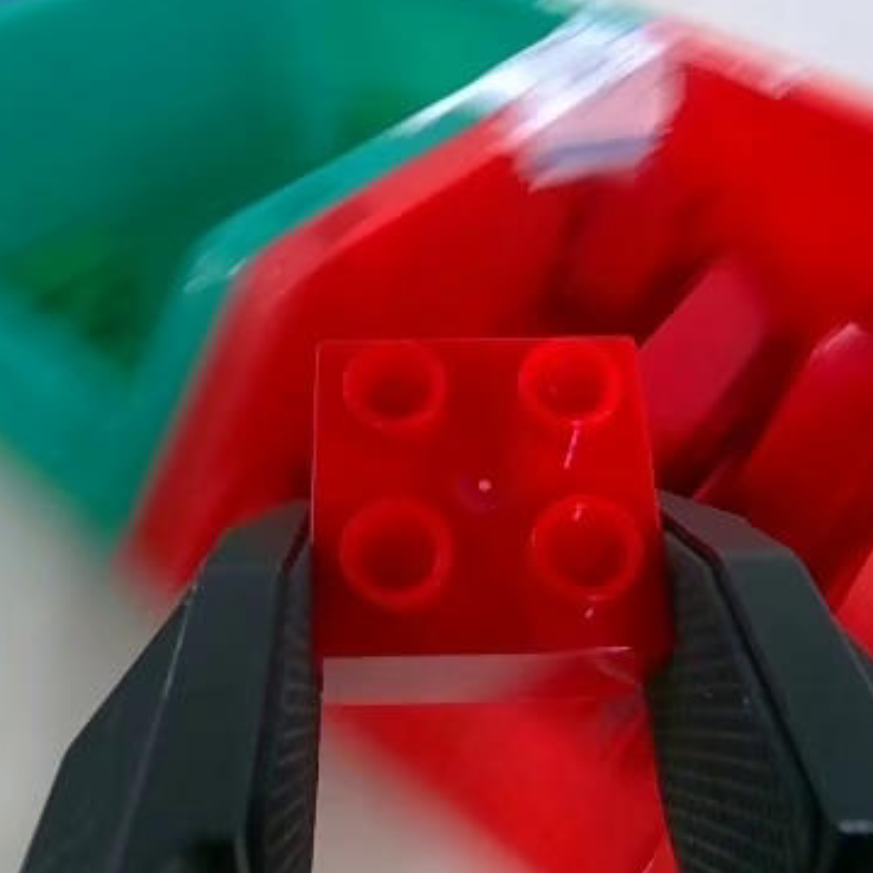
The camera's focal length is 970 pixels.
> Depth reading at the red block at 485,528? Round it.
It's about 9 cm away.
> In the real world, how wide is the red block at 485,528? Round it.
Probably around 3 cm.
